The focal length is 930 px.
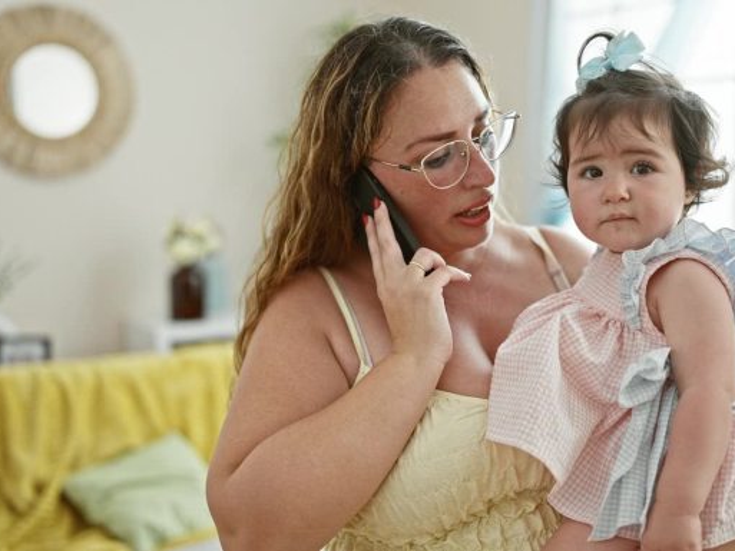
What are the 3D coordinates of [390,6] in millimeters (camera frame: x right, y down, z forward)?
(116, -1356, 4683)

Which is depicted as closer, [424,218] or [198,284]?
[424,218]

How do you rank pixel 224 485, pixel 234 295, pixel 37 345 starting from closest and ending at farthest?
pixel 224 485 < pixel 37 345 < pixel 234 295

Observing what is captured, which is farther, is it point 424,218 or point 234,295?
point 234,295

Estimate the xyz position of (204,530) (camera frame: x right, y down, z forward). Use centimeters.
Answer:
(-55, 86, 317)

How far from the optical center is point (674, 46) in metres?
3.22

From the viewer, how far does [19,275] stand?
4.02 metres

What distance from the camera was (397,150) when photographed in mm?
1433

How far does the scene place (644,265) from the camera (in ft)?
3.87

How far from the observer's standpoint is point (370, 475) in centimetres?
126

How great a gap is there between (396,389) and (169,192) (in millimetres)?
3319

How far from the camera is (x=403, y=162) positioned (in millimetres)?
1433

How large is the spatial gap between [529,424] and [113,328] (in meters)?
3.39

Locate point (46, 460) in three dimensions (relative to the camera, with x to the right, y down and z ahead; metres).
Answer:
(-1.09, 0.63, 3.21)

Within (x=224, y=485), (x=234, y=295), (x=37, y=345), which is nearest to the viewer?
(x=224, y=485)

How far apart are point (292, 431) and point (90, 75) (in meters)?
3.25

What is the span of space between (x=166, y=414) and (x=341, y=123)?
2300mm

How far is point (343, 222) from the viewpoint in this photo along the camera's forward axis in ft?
4.94

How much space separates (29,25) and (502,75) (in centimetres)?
201

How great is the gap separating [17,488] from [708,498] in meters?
2.55

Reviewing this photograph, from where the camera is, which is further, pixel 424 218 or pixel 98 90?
pixel 98 90

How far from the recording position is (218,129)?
452 centimetres

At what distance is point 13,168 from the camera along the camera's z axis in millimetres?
3986
